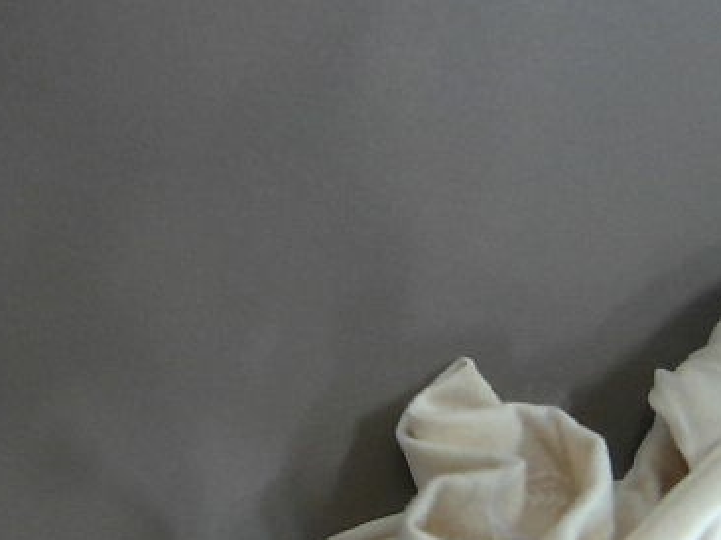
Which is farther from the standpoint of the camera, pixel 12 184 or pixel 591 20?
pixel 591 20

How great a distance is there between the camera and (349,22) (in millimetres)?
174

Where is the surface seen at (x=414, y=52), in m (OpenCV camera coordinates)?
(0.011, -0.043, 0.180)

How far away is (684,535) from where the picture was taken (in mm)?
183

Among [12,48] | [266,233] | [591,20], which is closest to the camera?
[12,48]

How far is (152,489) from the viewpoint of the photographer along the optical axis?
0.553 feet

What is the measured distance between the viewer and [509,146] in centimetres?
19.0

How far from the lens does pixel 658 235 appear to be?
20.7 centimetres

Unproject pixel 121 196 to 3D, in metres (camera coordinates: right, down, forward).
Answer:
(-0.042, -0.013, 0.160)

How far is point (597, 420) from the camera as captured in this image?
8.10 inches

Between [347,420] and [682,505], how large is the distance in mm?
67

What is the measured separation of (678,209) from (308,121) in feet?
0.296

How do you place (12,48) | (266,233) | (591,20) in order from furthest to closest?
1. (591,20)
2. (266,233)
3. (12,48)

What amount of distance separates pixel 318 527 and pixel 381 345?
3.7 cm

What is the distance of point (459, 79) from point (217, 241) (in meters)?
0.059

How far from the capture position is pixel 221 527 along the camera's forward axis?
17.4 cm

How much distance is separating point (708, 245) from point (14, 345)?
0.496 feet

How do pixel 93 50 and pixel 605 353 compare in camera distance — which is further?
pixel 605 353

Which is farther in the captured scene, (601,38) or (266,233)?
(601,38)

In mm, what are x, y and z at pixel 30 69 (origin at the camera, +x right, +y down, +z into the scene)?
(-56, -34, 152)

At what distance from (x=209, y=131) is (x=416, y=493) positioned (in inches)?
3.31

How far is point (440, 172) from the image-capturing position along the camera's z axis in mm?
185

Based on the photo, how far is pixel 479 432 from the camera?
0.180m
